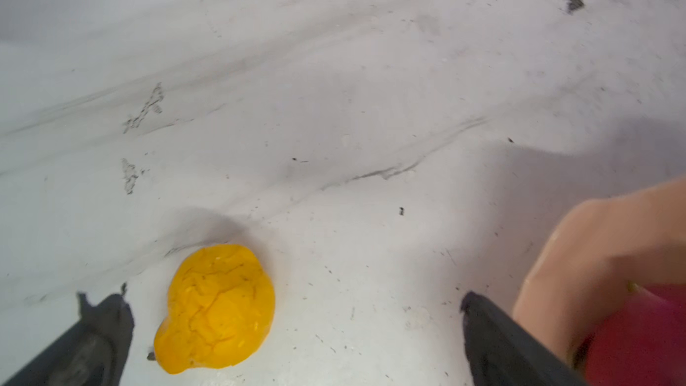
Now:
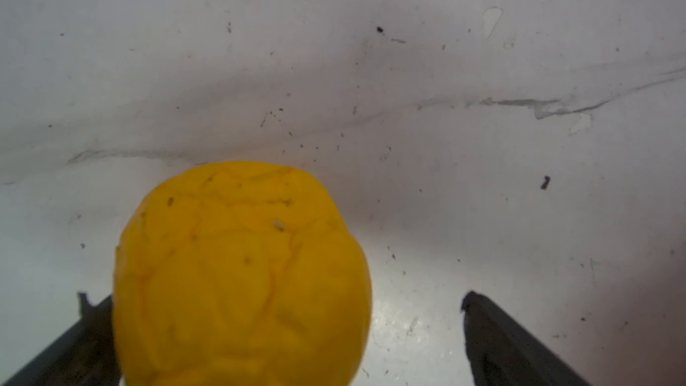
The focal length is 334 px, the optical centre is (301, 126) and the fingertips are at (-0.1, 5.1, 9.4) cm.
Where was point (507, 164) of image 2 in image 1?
[376, 206]
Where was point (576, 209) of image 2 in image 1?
[424, 221]
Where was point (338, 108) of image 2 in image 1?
[283, 199]
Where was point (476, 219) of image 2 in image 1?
[369, 240]
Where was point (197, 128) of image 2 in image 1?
[219, 226]
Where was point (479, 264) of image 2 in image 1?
[379, 266]
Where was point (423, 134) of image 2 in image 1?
[328, 201]
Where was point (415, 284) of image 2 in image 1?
[346, 285]
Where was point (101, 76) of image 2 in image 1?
[176, 213]
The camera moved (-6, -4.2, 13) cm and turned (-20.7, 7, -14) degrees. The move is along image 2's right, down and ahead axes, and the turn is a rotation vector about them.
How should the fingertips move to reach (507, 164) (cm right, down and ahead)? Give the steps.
Match in image 1: (376, 206)
Lens distortion: small
Corrected for the turn = (376, 206) rotated by (20.7, -7, 14) degrees = (327, 95)
Parallax in x = 327 - 507 = -180 px
Pixels from centre = 327 - 301 = 26 px
Depth = (focal length * move right - pixels from centre * move ahead) / parallax = (334 * (-6) - 26 * 13) / (-180) = (-2004 - 338) / (-180) = -2342 / (-180) = 13.0 cm
Right of the camera = (x - centre x) * depth / focal length = (507 - 301) * 13.0 / 334 = 8.0 cm
Down from the camera = (y - centre y) * depth / focal length = (164 - 126) * 13.0 / 334 = 1.5 cm
Offset = (right, down, depth) - fingertips = (8.0, 1.5, 13.0) - (-0.1, 5.1, 9.4) = (8.1, -3.6, 3.6) cm
Between the fingers? no
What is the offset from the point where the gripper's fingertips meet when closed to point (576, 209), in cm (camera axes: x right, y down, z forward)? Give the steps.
Match in image 1: (424, 221)
Lens distortion: small
Corrected for the turn = (424, 221) rotated by (20.7, -7, 14) degrees = (365, 118)
Parallax in x = 365 - 576 = -211 px
Pixels from centre = 365 - 301 = 64 px
Depth = (focal length * move right - pixels from centre * move ahead) / parallax = (334 * (-6) - 64 * 13) / (-211) = (-2004 - 832) / (-211) = -2836 / (-211) = 13.4 cm
Right of the camera: about 11.1 cm
Down from the camera: about 3.1 cm
Offset = (right, down, depth) - fingertips = (11.1, 3.1, 13.4) - (-0.1, 5.1, 9.4) = (11.2, -2.0, 4.0) cm
Between the fingers? no
